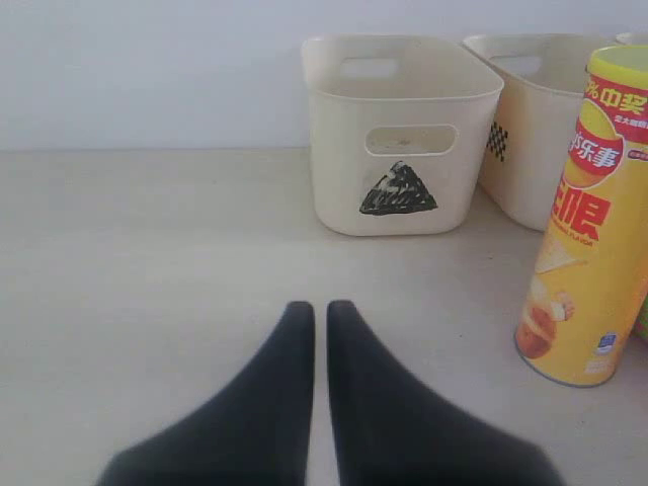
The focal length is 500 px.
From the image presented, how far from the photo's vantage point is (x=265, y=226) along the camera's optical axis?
20.19 inches

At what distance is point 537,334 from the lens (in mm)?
335

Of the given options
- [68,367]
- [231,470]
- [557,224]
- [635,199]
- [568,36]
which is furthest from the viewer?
[568,36]

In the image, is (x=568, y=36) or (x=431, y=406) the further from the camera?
(x=568, y=36)

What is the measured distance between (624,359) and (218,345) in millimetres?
296

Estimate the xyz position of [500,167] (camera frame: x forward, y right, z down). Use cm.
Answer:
(52.3, 18.6, -5.5)

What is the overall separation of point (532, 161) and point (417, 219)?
0.388 feet

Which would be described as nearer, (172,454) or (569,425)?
(172,454)

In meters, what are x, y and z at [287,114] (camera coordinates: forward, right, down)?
(0.676, -0.048, -0.143)

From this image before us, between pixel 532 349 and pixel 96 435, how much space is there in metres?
0.286

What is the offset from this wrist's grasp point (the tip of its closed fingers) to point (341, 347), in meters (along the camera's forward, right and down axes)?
(-0.028, 0.002, -0.009)

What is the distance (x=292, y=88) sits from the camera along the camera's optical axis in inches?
25.87

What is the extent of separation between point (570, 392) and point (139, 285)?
1.125 ft

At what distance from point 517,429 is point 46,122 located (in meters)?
0.653

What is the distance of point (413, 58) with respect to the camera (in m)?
0.624

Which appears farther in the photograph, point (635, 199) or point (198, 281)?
point (198, 281)

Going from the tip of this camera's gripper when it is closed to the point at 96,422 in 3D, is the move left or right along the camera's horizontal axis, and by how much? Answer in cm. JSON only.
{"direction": "left", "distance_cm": 14.3}

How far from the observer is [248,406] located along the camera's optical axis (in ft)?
0.230

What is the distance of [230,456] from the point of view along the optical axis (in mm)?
54

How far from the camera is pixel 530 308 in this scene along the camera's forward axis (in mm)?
335

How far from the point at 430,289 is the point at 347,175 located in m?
0.124

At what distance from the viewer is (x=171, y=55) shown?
62.7 centimetres

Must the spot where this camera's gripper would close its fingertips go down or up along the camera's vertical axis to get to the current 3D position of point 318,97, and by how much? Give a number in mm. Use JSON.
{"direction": "up", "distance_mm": 137}

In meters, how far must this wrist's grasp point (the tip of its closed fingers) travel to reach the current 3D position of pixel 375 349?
0.032

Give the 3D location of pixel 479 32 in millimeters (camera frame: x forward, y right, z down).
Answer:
(632, 198, -236)

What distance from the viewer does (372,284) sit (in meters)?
0.435

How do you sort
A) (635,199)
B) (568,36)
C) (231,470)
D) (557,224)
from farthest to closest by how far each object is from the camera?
(568,36) > (557,224) > (635,199) > (231,470)
